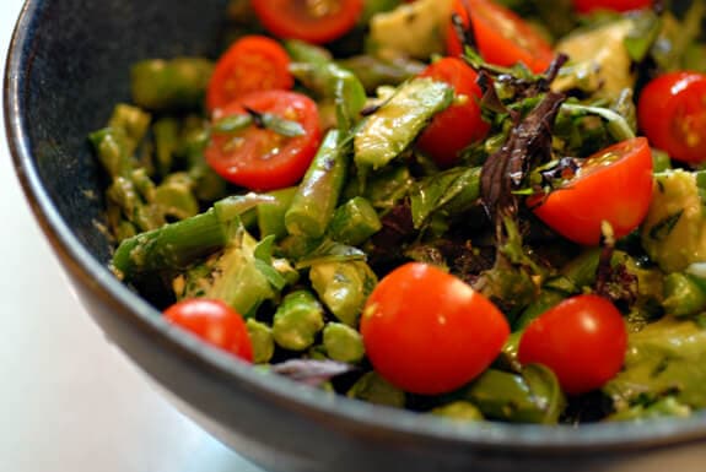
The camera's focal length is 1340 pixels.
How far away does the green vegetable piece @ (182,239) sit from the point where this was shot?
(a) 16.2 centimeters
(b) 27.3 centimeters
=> b
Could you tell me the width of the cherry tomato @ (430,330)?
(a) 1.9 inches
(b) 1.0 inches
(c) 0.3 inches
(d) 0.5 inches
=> b
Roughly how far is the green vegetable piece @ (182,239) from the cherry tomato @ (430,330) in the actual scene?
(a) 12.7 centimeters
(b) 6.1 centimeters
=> b
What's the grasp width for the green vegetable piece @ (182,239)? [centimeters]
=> 0.9 centimeters
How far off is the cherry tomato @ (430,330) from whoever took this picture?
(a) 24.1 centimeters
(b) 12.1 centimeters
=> a
